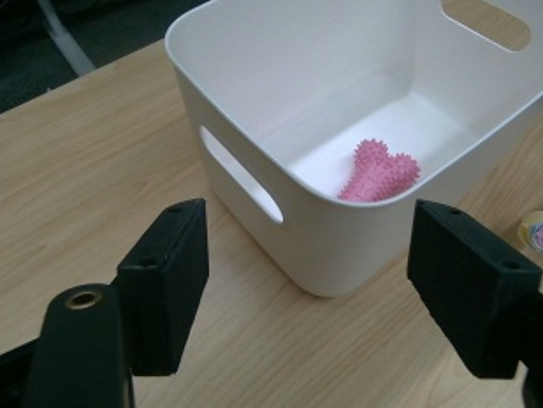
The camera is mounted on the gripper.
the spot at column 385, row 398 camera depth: 26 cm.
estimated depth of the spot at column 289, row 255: 25 cm.
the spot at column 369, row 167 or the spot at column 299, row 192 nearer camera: The spot at column 299, row 192.
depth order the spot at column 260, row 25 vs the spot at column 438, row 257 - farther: The spot at column 260, row 25.
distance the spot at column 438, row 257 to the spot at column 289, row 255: 17 cm.
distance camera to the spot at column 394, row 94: 40 cm.
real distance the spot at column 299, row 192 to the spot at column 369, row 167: 16 cm.
